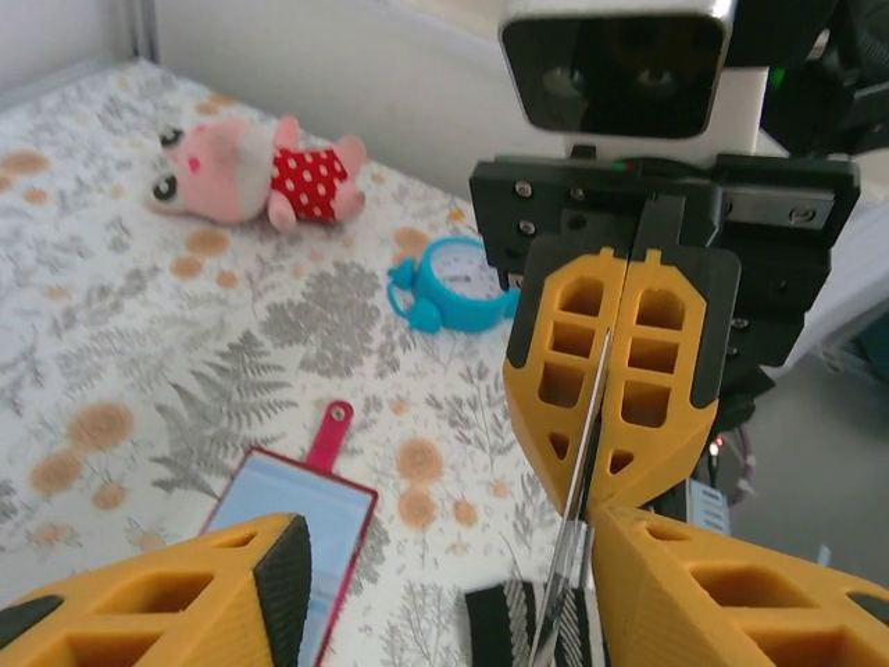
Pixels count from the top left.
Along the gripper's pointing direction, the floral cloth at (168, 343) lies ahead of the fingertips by 335 mm.
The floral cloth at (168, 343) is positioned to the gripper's left.
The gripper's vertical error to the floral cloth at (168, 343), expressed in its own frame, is 130 mm down.
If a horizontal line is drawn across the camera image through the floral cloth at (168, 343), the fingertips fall below it.
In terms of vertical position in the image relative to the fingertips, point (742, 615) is further down.
